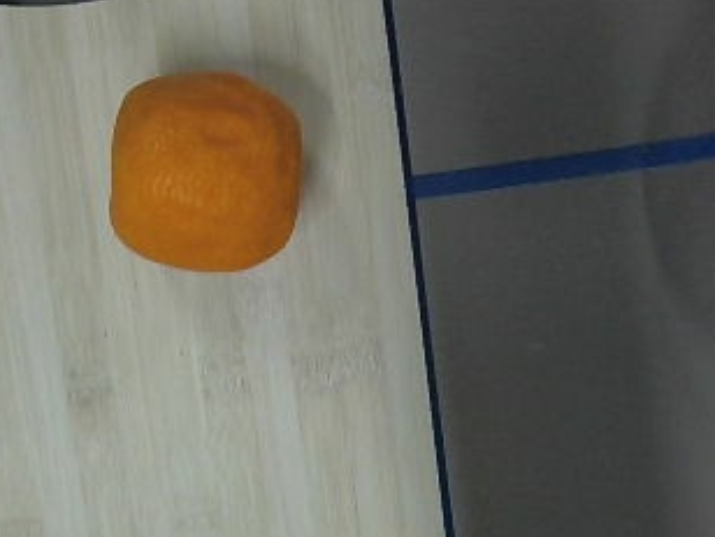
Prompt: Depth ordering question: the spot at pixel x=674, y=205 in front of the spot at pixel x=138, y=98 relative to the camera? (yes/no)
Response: No

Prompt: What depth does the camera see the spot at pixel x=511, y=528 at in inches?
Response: Roughly 18.5 in.

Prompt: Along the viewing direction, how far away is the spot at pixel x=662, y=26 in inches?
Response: Maybe 17.3 in.

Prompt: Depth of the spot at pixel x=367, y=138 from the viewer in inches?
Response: Estimated at 17.1 in.

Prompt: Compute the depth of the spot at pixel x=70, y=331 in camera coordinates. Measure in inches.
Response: The spot at pixel x=70, y=331 sits about 17.5 in away.

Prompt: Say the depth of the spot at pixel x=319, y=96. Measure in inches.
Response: The spot at pixel x=319, y=96 sits about 17.0 in away.

